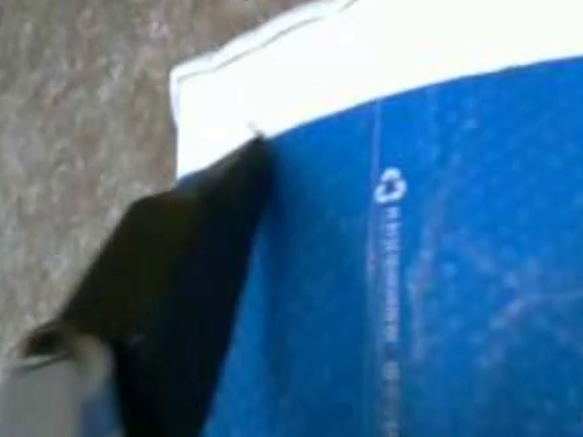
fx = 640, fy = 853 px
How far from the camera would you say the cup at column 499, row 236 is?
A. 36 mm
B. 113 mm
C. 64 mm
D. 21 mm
B. 113 mm
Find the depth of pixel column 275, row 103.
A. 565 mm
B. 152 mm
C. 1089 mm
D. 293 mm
B. 152 mm
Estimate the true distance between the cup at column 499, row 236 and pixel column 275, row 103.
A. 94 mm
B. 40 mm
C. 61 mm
C. 61 mm
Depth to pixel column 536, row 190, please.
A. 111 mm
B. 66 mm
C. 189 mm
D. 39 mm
A. 111 mm
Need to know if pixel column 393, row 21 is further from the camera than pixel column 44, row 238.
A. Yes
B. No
B. No
